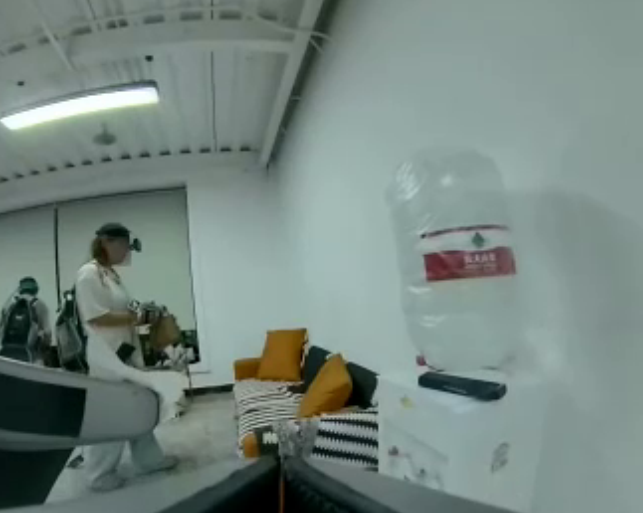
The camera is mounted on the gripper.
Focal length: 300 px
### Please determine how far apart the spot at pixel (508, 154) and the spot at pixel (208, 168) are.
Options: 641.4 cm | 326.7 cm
326.7 cm

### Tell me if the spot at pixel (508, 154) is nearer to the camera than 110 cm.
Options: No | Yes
Yes

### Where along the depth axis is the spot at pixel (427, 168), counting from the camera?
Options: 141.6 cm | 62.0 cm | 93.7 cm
62.0 cm

